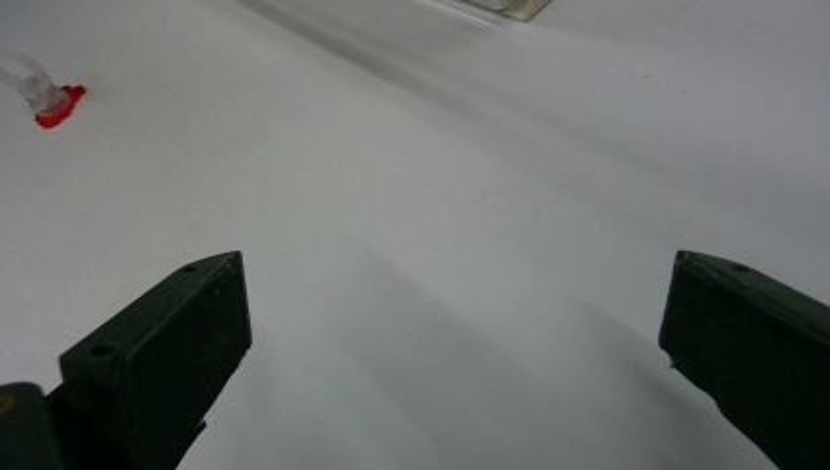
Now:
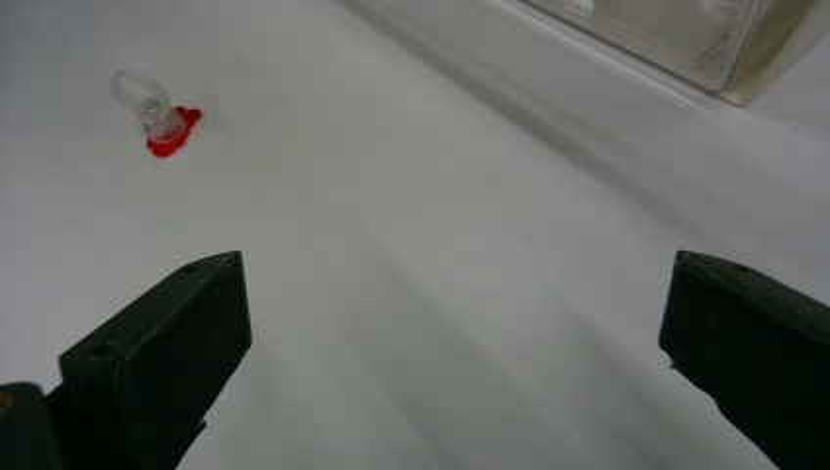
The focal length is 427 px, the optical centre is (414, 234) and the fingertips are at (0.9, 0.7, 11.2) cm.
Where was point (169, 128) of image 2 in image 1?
[52, 101]
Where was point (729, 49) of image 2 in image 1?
out of view
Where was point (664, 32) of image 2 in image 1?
out of view
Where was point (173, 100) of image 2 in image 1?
[56, 78]
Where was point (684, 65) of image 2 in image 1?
out of view
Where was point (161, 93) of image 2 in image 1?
[39, 70]
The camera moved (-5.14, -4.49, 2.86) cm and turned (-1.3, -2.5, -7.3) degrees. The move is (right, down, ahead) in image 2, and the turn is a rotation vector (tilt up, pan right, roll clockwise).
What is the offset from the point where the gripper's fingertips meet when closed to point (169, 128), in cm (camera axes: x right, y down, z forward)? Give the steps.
Match in image 1: (52, 101)
Lens distortion: small
Without the rotation = (52, 101) rotated by (1.3, 2.5, 7.3) degrees = (100, 52)
Disparity in y = 52 - 128 = -76 px
Pixels from centre = 52 - 234 = -182 px
Depth = (focal length × move down - pixels from centre × move ahead) / disparity = (427 × (-4.49) - (-182) × 2.86) / (-76) = (-1917.23 - (-520.52)) / (-76) = -1396.71 / (-76) = 18.4 cm
Right of the camera = (x - centre x) × depth / focal length = (169 - 414) × 18.4 / 427 = -10.6 cm
Down from the camera = (y - centre y) × depth / focal length = (128 - 234) × 18.4 / 427 = -4.6 cm
Offset = (right, down, depth) - fingertips = (-10.6, -4.6, 18.4) - (0.9, 0.7, 11.2) = (-11.5, -5.3, 7.2) cm
Between the fingers? no
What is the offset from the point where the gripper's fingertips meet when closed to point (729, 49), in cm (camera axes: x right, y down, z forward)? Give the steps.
Match in image 1: out of view, so can't triangulate
Depth ≈ 14.7 cm
Right of the camera ≈ 11.0 cm
Down from the camera ≈ -6.4 cm
Offset = (right, down, depth) - fingertips = (11.0, -6.4, 14.7) - (0.9, 0.7, 11.2) = (10.1, -7.1, 3.5) cm
Between the fingers? no
